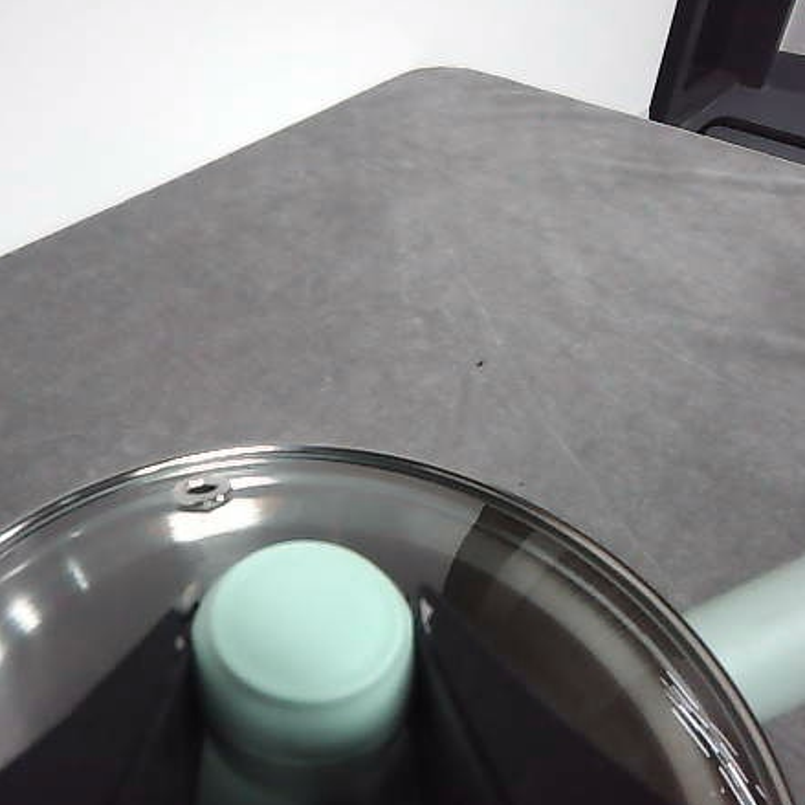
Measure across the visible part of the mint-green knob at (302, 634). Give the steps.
Physical size ≈ 3.0 cm
Edges: (302, 541), (302, 761)
Size in pixels = 761 - 541 = 220 px
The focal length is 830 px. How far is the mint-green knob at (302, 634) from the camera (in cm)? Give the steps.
Depth = focal length × physical size / size in pixels = 830 × 3.0 / 220 = 11.3 cm
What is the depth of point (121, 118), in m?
0.563
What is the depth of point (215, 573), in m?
0.182
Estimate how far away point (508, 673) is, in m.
0.092
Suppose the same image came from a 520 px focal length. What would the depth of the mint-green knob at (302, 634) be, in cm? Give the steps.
Depth = focal length × physical size / size in pixels = 520 × 3.0 / 220 = 7.1 cm
